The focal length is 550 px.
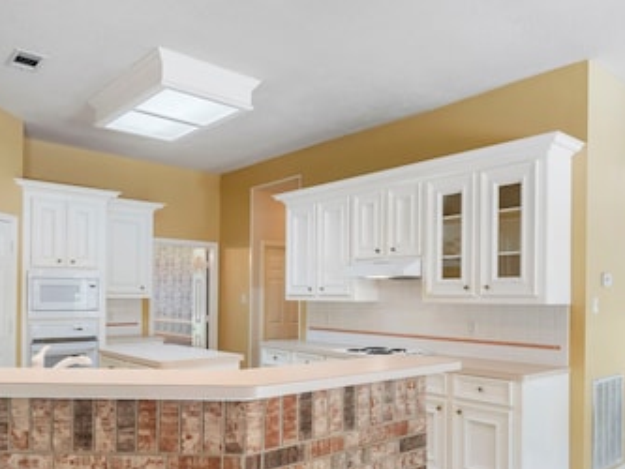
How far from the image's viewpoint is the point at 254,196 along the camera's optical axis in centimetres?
674

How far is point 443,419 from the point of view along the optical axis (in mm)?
3583

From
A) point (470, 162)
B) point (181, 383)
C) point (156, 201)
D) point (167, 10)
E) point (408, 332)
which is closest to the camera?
point (181, 383)

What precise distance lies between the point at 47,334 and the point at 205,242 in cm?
239

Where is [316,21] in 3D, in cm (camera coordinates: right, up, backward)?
(3, 120, -331)

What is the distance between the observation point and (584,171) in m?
3.58

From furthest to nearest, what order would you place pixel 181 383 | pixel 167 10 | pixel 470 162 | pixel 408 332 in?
1. pixel 408 332
2. pixel 470 162
3. pixel 167 10
4. pixel 181 383

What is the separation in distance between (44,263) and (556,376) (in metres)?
4.49

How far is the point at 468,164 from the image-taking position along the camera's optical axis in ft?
12.6

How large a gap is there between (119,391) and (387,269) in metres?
2.86

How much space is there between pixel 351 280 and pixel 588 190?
2028 mm

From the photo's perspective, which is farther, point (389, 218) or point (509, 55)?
point (389, 218)

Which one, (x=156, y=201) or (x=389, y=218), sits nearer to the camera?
(x=389, y=218)

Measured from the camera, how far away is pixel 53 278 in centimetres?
523

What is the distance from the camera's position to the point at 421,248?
411 centimetres

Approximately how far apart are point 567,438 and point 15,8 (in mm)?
4209

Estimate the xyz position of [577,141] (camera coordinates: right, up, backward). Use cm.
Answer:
(171, 59, -353)

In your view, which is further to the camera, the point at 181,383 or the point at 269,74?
the point at 269,74

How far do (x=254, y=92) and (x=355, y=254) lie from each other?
1516mm

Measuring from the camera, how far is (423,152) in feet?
15.5

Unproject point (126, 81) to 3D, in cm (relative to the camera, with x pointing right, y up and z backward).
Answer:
(-132, 107, -418)

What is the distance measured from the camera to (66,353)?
17.1 feet

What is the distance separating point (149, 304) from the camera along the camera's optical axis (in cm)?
644
